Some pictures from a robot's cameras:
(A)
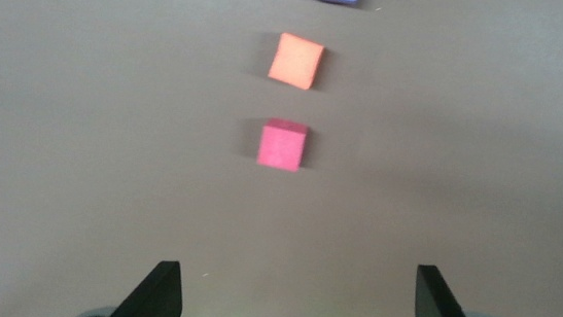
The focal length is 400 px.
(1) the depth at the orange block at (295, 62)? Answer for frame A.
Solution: Estimated at 0.554 m.
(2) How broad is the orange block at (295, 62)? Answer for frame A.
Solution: About 0.063 m across.
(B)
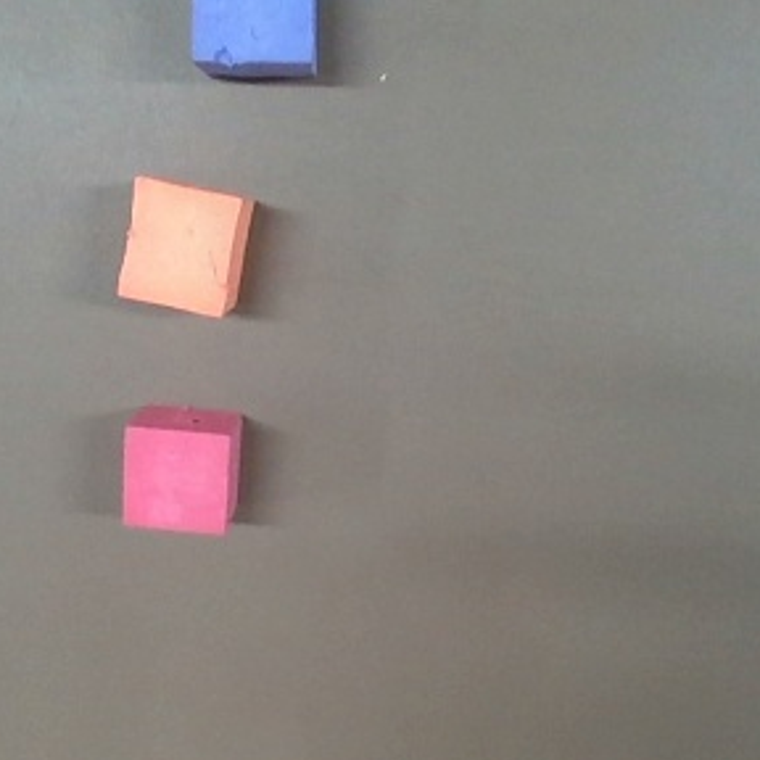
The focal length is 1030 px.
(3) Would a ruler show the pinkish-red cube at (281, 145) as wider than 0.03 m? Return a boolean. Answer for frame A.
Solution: true
